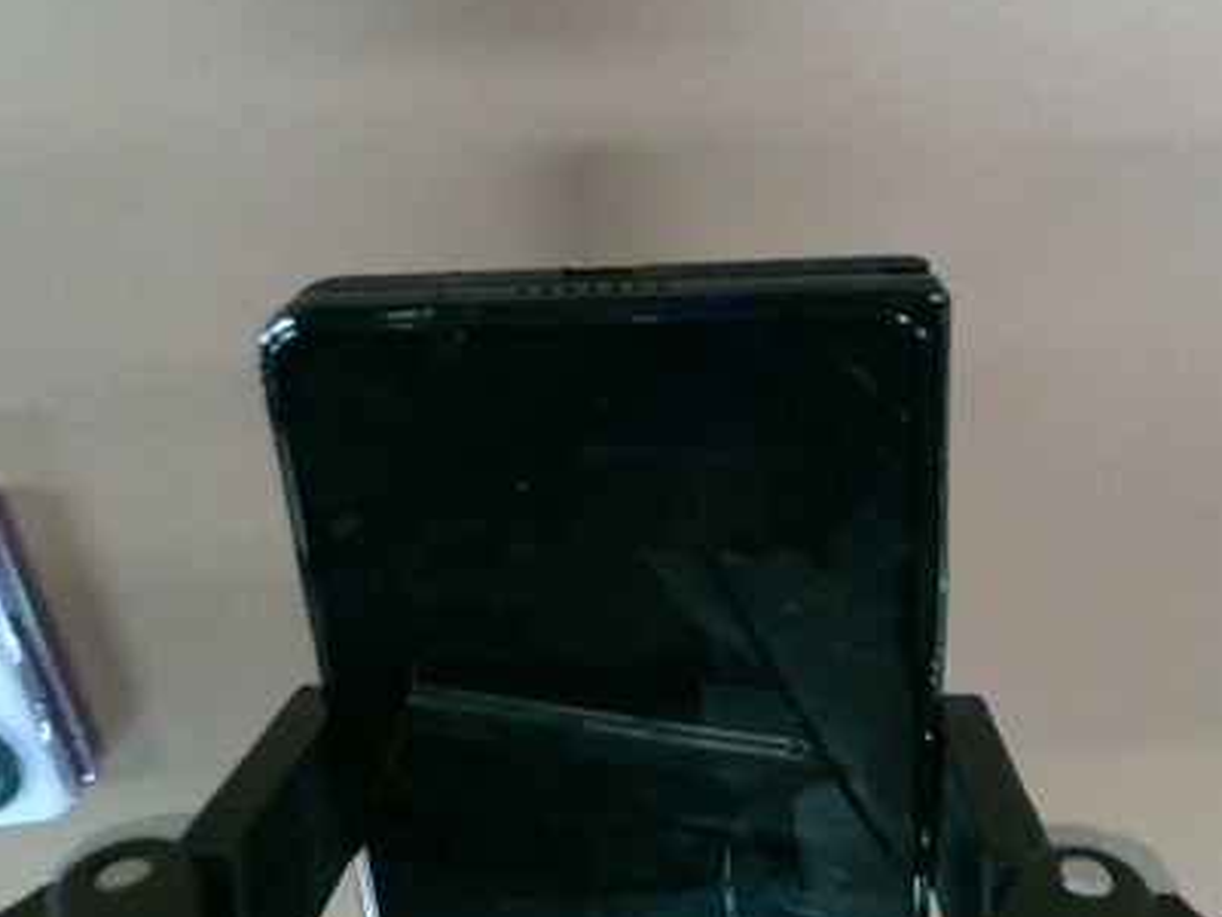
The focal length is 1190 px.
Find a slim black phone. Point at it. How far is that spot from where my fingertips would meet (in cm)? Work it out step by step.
Where the fingertips would meet: at (641, 736), depth ≈ 16.4 cm
Slim black phone: at (621, 511), depth ≈ 13.2 cm
Forward = object depth − fingertip depth = 13.2 − 16.4 = -3.2 cm
Right of the fingertips ≈ 0.0 cm
Down from the fingertips ≈ -3.7 cm
Distance = √(forward² + right² + down²) = √((-3.2)² + 0.0² + (-3.7)²) = 4.9 cm
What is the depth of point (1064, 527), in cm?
28.4
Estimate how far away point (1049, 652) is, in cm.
29.8
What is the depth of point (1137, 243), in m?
0.256
